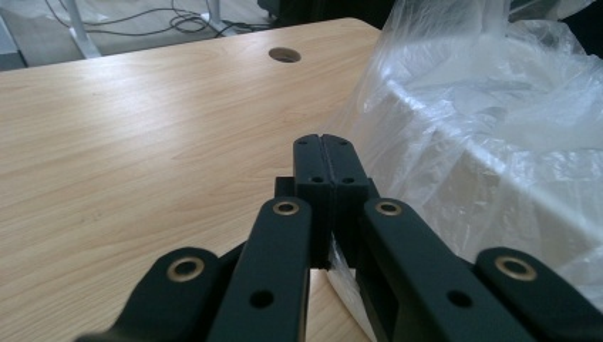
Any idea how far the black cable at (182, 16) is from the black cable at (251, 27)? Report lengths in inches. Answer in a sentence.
The distance is about 17.5 in.

